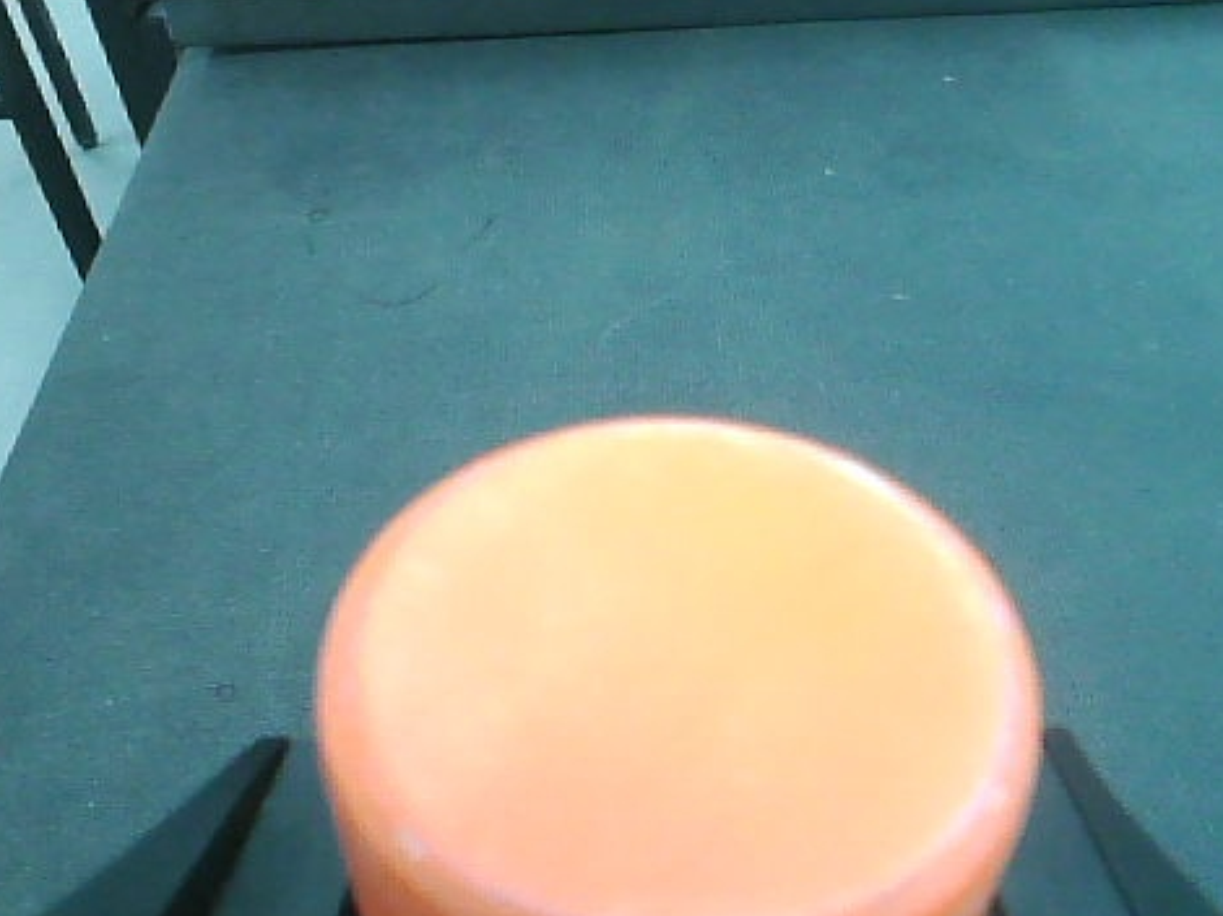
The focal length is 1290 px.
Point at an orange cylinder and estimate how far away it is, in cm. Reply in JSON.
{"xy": [677, 667], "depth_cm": 8.5}
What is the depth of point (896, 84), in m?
0.792
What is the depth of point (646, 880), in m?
0.074
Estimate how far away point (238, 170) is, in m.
0.760
